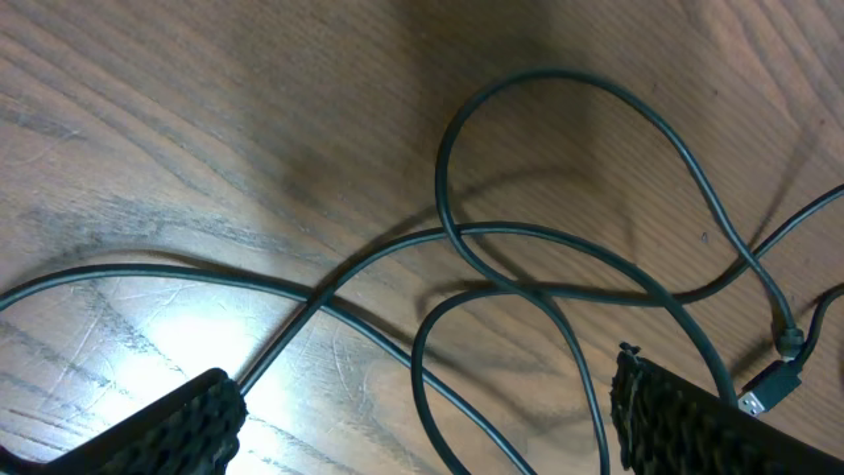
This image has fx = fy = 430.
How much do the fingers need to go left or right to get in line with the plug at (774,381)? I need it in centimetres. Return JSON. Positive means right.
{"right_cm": 20.3}
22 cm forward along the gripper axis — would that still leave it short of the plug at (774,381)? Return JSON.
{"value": false}
